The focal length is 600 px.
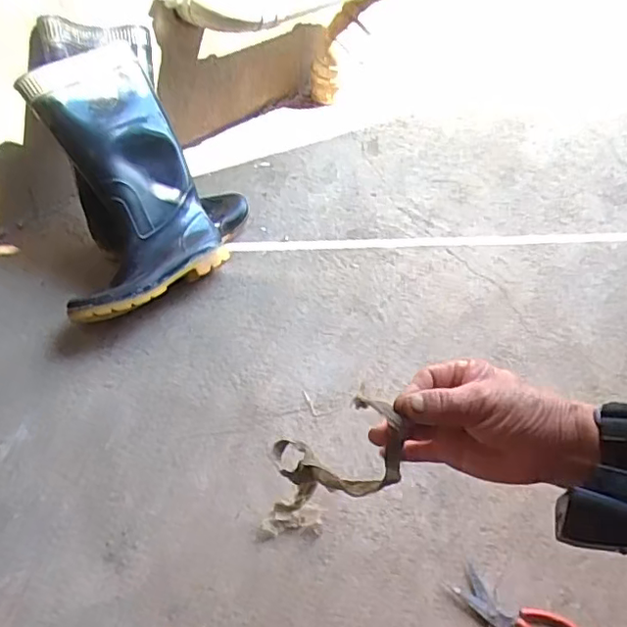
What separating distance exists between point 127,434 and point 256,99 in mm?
724

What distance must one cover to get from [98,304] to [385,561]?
50.2 cm

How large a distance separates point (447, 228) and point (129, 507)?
26.66 inches

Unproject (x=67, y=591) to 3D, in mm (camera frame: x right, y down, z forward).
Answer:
(-277, 313, 675)

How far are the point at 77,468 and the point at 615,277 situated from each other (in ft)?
2.817

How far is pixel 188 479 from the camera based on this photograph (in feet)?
2.510

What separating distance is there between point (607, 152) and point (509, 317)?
0.462 metres

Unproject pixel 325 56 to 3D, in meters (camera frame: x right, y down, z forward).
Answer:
(0.024, -0.495, 1.159)

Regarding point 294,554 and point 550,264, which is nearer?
point 294,554

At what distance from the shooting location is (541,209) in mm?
1082

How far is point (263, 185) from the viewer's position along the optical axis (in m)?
1.087

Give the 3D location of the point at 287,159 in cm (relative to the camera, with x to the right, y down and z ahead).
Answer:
(-4.9, -29.1, 113.5)

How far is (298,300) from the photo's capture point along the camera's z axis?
0.940 m

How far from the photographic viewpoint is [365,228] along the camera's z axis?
1037mm

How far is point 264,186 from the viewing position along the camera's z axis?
3.565ft

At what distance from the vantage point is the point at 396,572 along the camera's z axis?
2.304 ft

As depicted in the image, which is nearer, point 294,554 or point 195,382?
point 294,554

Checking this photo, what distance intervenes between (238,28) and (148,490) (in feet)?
2.263

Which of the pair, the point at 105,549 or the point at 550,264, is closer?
the point at 105,549

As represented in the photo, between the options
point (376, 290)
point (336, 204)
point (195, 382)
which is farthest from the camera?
point (336, 204)

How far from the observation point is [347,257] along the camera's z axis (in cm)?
100.2

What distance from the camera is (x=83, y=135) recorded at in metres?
0.832

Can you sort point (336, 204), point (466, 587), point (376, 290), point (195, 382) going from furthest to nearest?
point (336, 204), point (376, 290), point (195, 382), point (466, 587)
